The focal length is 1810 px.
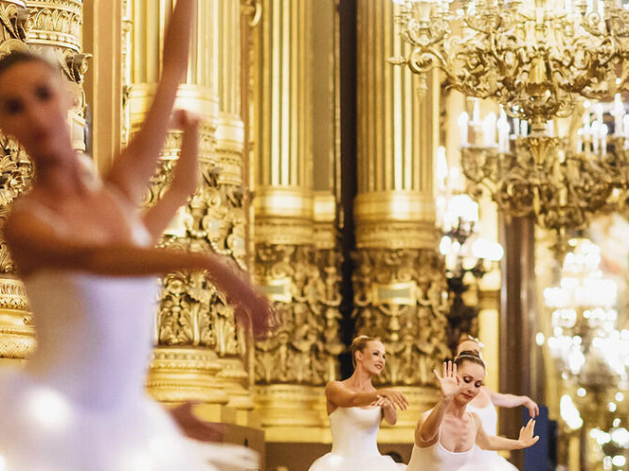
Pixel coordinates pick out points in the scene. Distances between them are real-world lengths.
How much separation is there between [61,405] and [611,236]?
24675 millimetres

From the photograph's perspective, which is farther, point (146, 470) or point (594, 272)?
point (594, 272)

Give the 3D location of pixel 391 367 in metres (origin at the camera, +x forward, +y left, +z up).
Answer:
(20.87, -0.89, -1.52)

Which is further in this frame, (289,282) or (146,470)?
(289,282)

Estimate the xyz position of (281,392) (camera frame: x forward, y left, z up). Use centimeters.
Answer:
(2017, 36, -175)

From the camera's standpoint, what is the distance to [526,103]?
1592 cm

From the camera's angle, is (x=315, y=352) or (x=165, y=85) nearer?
(x=165, y=85)

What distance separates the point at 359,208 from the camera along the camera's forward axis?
21.6 m

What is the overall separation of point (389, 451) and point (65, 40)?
428 inches

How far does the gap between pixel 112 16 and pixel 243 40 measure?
6.34m

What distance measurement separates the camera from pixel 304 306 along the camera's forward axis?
67.3 ft

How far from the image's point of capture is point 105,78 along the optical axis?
12.6 meters

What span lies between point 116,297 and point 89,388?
0.22 metres

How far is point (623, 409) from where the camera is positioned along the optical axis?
2753cm

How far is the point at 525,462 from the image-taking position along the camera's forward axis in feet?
86.8

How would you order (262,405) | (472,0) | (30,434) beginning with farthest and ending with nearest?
1. (262,405)
2. (472,0)
3. (30,434)

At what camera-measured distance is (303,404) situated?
20.3m

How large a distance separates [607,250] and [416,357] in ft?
25.8

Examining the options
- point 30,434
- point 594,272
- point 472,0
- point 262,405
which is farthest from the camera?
point 594,272

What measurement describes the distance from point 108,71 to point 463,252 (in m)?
10.1

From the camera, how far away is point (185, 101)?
14589 mm

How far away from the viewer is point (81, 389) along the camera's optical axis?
3950 mm

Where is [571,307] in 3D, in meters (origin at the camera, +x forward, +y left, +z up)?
(27.68, -3.91, -1.10)
